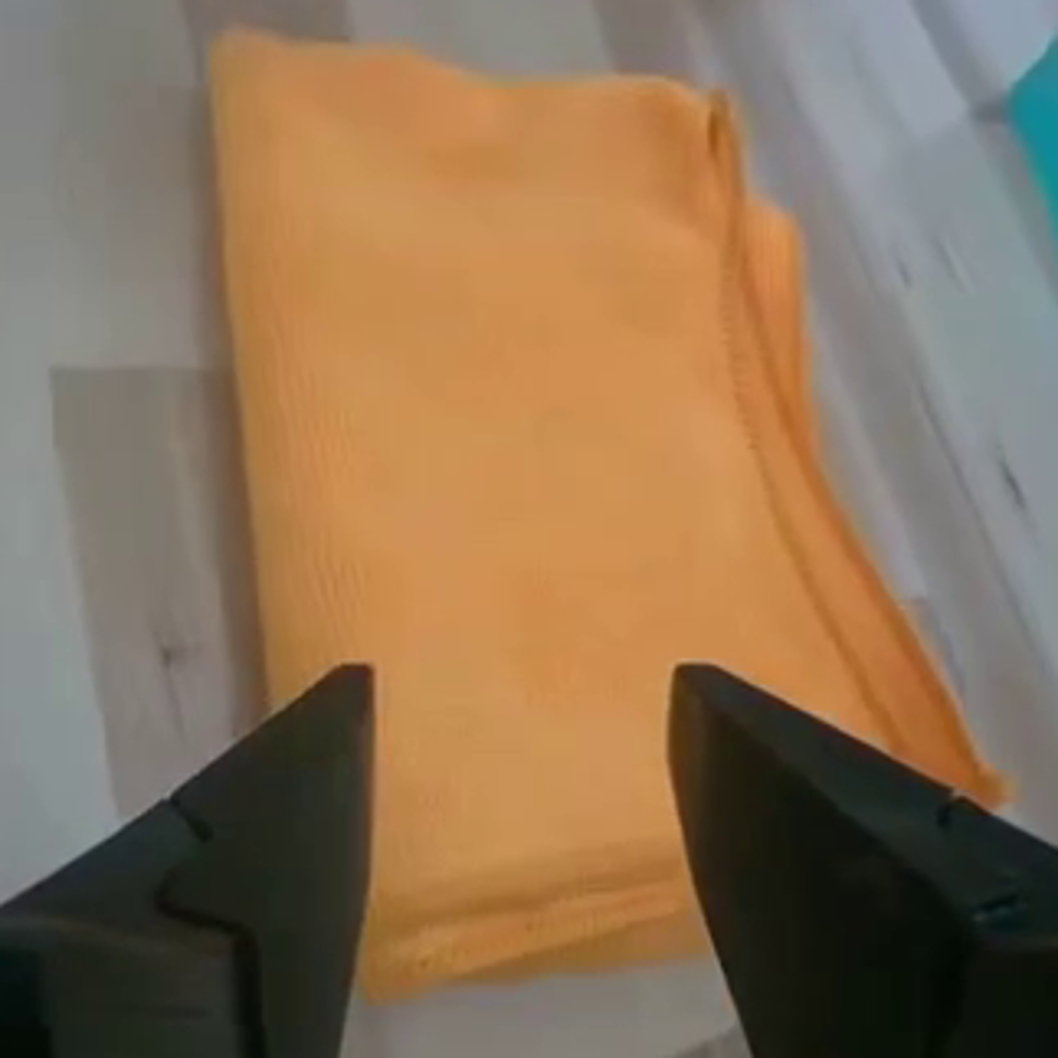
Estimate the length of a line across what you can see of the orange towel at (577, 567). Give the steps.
Real size ≈ 21.7 cm
Edges: (412, 53), (700, 948)
Apparent size = √((700 − 412)² + (948 − 53)²) = 940 px
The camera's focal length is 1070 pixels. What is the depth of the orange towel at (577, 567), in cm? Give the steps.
Distance = focal length × real size ÷ apparent size = 1070 × 21.7 ÷ 940 = 24.7 cm
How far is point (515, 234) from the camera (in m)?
0.264
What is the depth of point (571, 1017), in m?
0.196
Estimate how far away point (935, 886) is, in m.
0.062
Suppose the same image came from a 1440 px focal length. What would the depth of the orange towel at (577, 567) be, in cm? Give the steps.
Distance = focal length × real size ÷ apparent size = 1440 × 21.7 ÷ 940 = 33.2 cm
